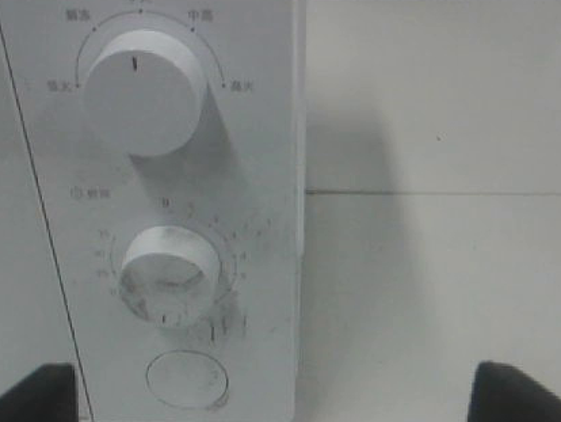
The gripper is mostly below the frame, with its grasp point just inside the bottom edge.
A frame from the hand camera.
What is the Euclidean distance from the gripper fingertips to the round button at x=187, y=380 (inches)? 7.3 inches
What is the Euclidean distance from the gripper fingertips to the white microwave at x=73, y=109 (inches)? 5.9 inches
What is the Euclidean distance from the gripper fingertips to the dial at x=145, y=82 (inches)? 4.8 inches
